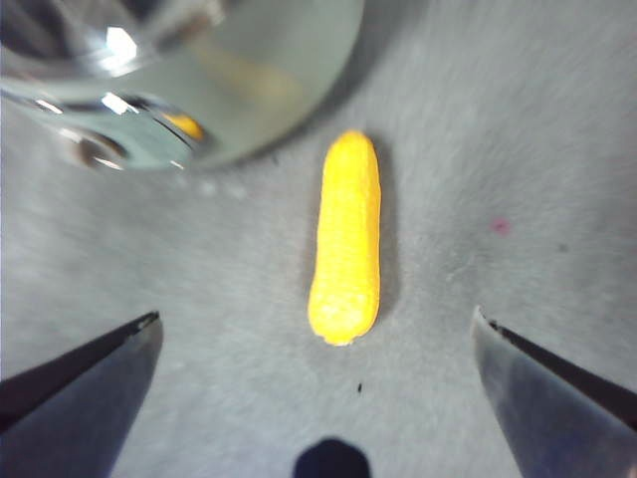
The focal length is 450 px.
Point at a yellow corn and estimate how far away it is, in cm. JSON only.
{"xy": [345, 286], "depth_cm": 25.7}
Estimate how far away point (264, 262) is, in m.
0.31
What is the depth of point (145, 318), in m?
0.12
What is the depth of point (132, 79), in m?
0.21
